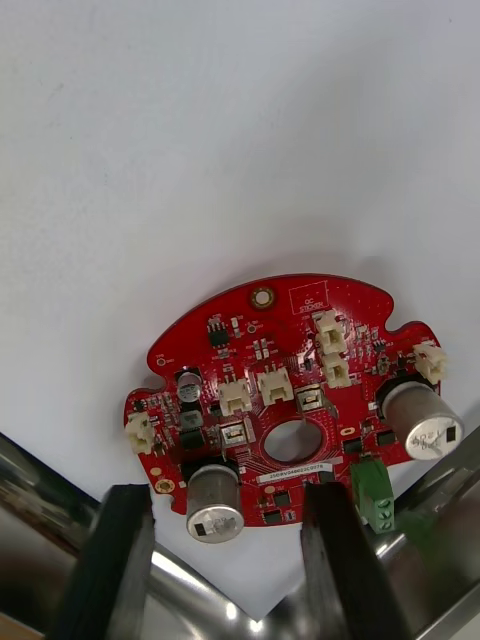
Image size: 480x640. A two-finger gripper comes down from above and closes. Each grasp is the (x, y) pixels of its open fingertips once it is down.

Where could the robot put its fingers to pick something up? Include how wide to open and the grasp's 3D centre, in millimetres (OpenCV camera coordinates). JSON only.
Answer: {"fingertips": [[150, 480], [266, 499]], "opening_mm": 37, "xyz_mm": [-6, 54, 117]}

